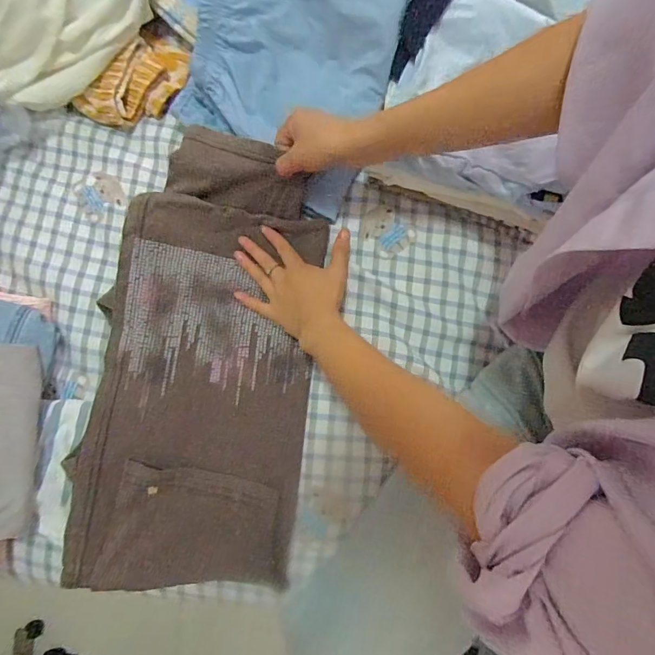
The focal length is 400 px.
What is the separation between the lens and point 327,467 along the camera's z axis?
0.389 metres

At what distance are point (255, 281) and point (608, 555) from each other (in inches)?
14.16

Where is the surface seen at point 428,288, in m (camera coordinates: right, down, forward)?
(0.109, -0.041, 0.432)

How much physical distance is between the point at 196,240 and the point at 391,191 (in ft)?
0.711

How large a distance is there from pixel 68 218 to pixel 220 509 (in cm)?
34.6

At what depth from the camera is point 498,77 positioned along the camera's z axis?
0.300 m

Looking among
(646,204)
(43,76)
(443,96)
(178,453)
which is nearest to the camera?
(646,204)

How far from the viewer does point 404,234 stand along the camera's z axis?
43.4cm

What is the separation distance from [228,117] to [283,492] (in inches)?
15.10

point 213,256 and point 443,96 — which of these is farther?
point 213,256

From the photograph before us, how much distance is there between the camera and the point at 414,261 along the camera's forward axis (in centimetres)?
43.1

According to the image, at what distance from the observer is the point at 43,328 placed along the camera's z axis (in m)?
0.398

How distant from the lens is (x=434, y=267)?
43.0 cm

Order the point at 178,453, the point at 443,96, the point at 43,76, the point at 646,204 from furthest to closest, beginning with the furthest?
the point at 43,76 > the point at 178,453 > the point at 443,96 > the point at 646,204

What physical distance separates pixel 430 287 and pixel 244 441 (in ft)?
0.814

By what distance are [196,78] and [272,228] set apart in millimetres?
168

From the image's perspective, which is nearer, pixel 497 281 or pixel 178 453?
pixel 178 453

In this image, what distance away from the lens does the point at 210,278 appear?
42.9cm

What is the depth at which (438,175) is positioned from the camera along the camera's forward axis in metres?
0.373

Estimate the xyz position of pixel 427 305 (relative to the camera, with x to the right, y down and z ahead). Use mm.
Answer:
(107, -23, 431)

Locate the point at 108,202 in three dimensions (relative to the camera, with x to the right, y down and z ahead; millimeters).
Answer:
(-237, -135, 437)

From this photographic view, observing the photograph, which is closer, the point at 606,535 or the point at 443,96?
the point at 606,535

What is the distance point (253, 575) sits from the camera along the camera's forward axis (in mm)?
372
